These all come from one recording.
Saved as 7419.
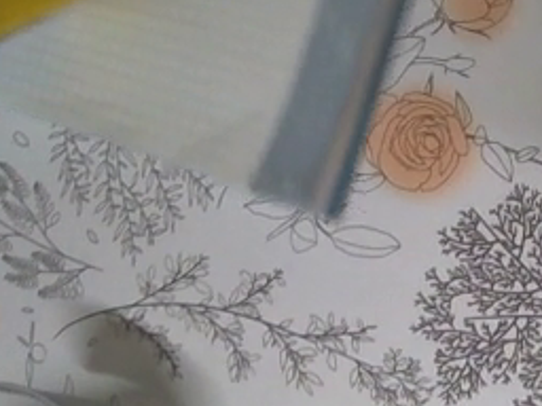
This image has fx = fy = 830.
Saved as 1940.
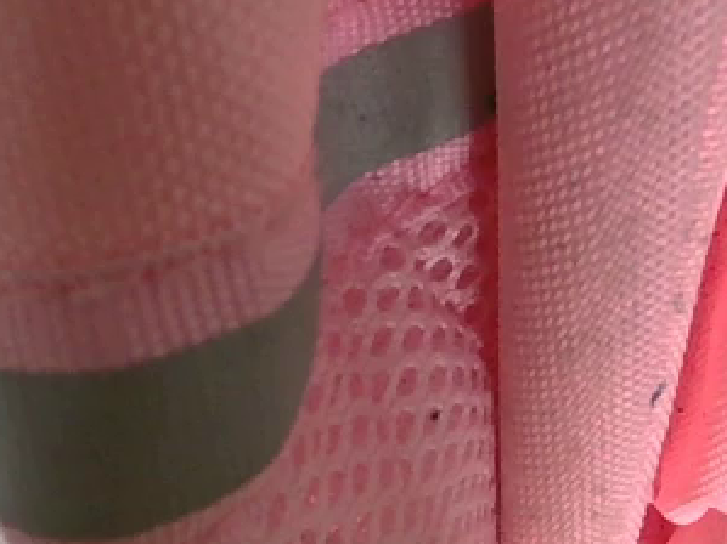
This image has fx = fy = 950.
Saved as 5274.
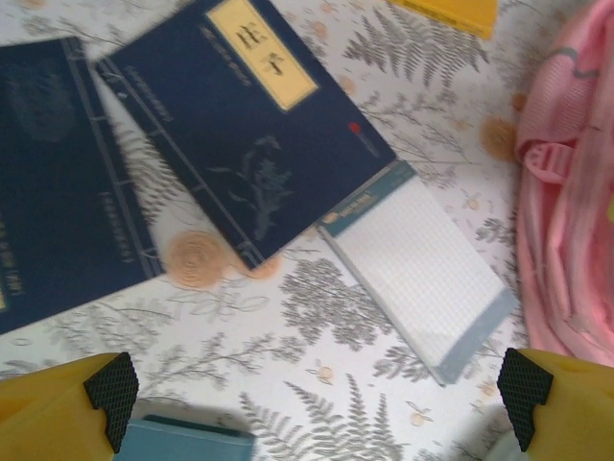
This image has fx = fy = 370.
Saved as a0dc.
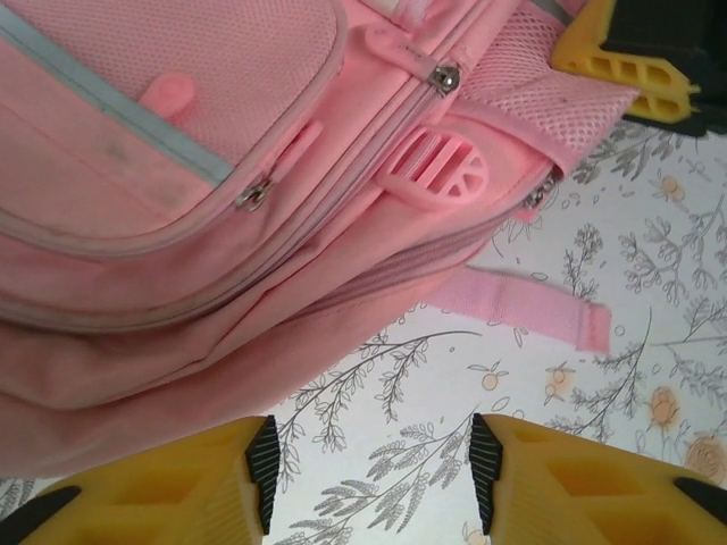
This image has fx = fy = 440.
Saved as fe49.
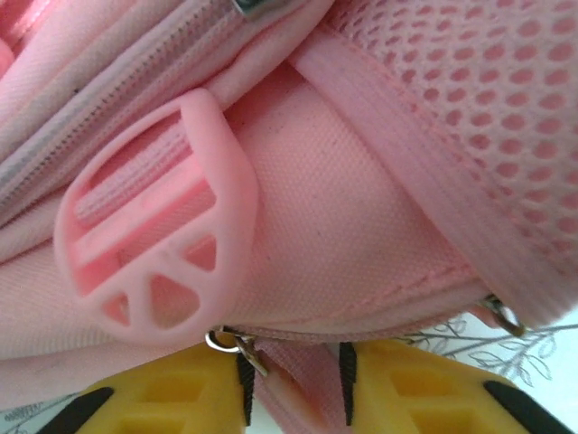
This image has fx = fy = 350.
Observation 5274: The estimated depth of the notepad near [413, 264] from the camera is 28 cm.
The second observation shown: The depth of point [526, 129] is 8 cm.
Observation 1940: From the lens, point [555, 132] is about 8 cm away.
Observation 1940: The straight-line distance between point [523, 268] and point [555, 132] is 1 cm.
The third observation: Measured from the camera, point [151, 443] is 20 cm away.
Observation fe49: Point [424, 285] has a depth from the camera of 5 cm.
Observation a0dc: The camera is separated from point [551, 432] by 8 cm.
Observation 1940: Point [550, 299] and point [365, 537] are 3 cm apart.
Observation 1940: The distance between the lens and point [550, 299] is 8 cm.
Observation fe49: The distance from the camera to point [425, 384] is 7 cm.
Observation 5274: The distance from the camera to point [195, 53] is 27 cm.
